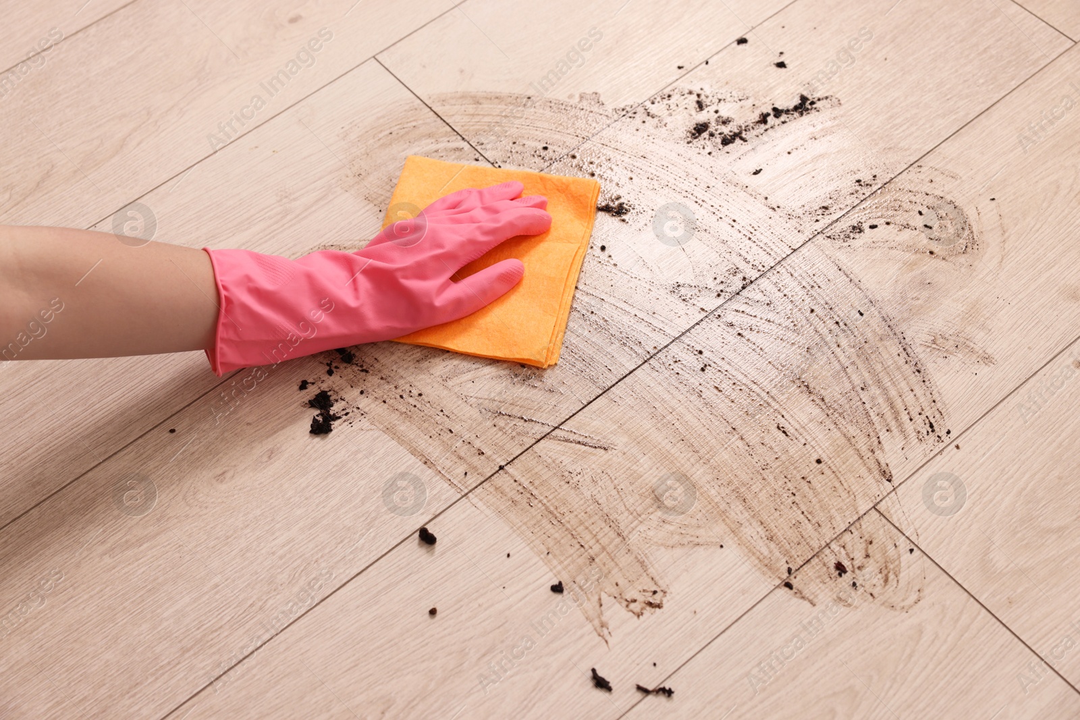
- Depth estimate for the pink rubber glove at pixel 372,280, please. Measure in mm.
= 798
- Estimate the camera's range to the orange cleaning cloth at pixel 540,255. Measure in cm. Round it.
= 84
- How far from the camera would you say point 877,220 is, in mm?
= 849
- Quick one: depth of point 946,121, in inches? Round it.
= 35
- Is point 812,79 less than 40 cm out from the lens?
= no
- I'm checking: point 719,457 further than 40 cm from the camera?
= yes
